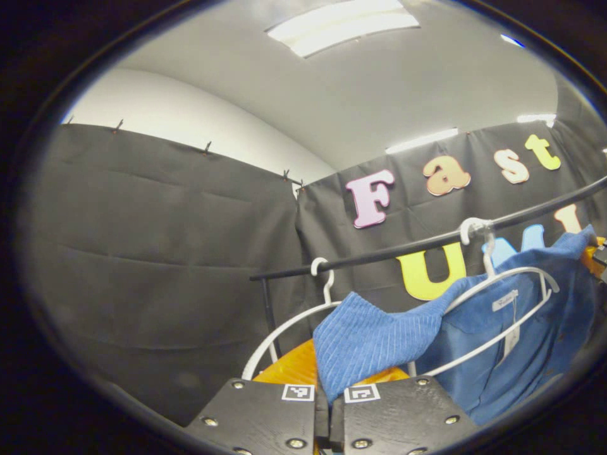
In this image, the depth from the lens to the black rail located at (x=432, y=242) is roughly 26 centimeters.
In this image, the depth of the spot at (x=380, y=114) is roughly 214 centimeters.
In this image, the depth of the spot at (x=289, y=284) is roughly 109 centimeters.
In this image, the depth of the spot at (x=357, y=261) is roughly 34 centimeters.
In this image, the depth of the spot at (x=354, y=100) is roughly 198 centimeters.
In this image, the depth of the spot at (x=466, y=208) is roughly 75 centimeters.
